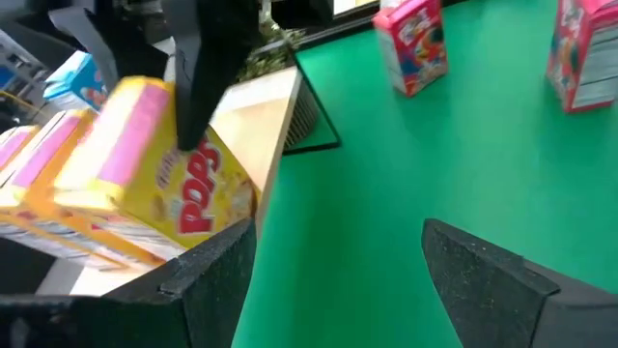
**What's the distance from the claw tips to the blue cereal box located at (75, 91)? [cm]**
28.3

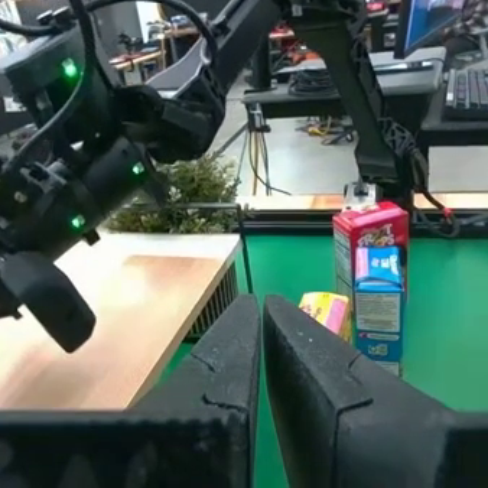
**What's the distance from the claw tips to the blue cereal box located at (378, 272)? [cm]**
33.1

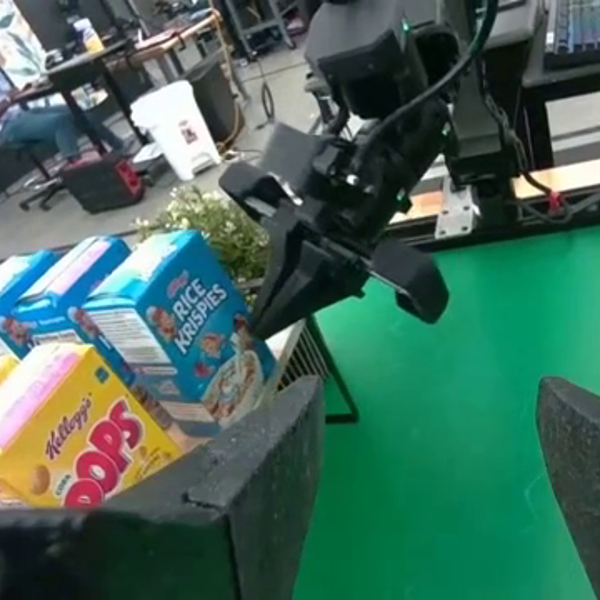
**What's the distance from the claw tips to the blue cereal box located at (165, 307)? [cm]**
23.4

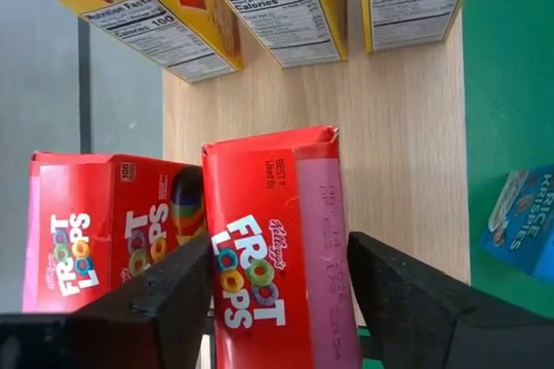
**What's the distance from the claw tips to the yellow box located at (298, 27)? [cm]**
10.6

